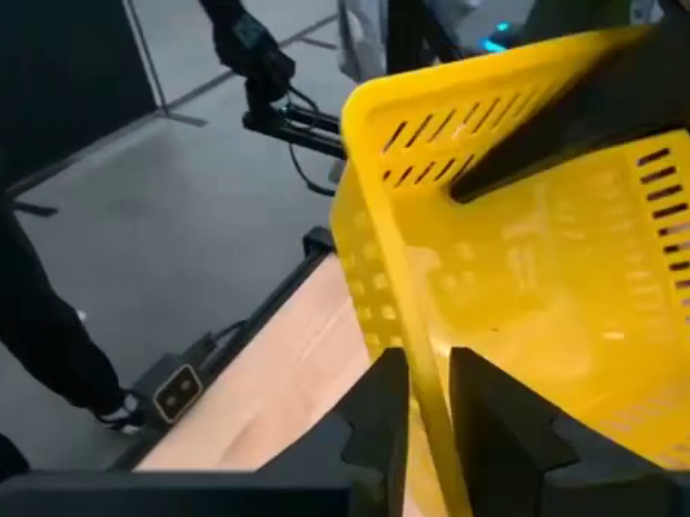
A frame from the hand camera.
- What's the distance from the claw tips to the yellow basket seen at (633, 276)?
- 13.4 centimetres
